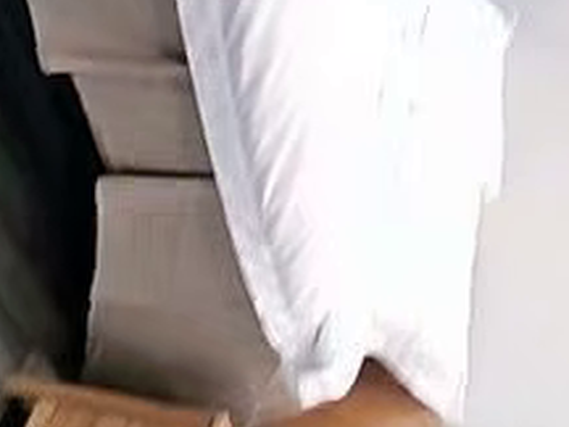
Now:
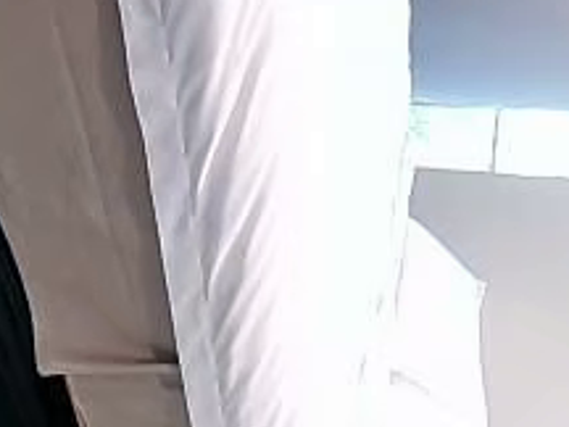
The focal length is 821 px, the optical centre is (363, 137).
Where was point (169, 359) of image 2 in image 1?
[177, 64]
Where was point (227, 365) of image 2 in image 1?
[238, 68]
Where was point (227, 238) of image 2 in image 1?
out of view
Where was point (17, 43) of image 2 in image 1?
out of view
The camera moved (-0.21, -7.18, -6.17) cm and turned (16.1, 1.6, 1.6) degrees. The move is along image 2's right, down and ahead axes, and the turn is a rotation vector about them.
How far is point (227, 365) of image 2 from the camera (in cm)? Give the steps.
In image 1: (238, 68)
Lens distortion: small
With the camera's turn undone = (238, 68) rotated by (-16.1, -1.6, -1.6) degrees = (213, 305)
Parallax in y = 305 - 365 = -60 px
Pixels from centre = 305 - 137 = 168 px
Depth = (focal length × move down - pixels from centre × move ahead) / parallax = (821 × (-7.18) - 168 × (-6.17)) / (-60) = (-5894.78 - (-1036.56)) / (-60) = -4858.22 / (-60) = 81.0 cm
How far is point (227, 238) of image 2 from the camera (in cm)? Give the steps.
In image 1: out of view, so can't triangulate
Depth ≈ 74.5 cm
